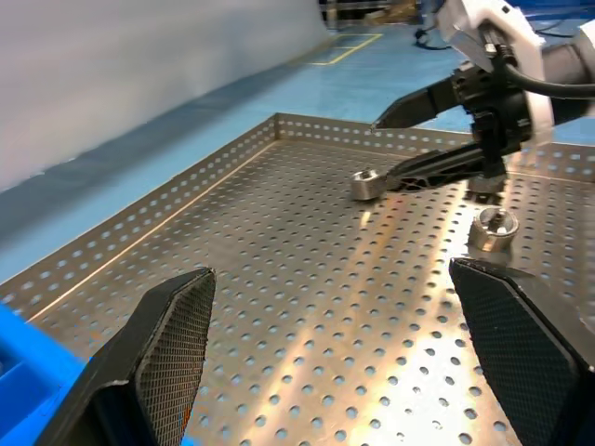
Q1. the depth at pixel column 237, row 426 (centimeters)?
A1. 21.2cm

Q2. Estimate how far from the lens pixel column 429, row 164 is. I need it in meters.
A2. 0.283m

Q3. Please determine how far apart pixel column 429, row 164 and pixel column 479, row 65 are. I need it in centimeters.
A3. 8.4cm

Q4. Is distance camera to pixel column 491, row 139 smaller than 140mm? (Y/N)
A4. N

